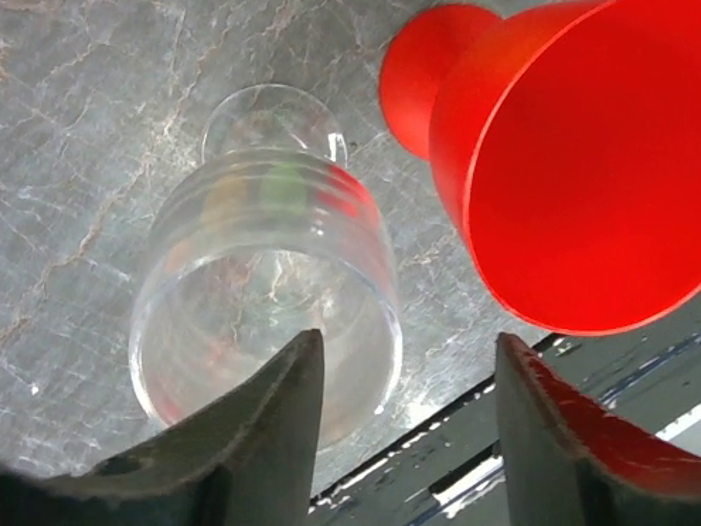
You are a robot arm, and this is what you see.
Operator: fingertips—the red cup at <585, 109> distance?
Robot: About 9.2 centimeters.
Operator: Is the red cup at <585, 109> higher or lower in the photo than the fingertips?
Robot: Higher.
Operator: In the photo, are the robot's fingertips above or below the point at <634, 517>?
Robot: Above.
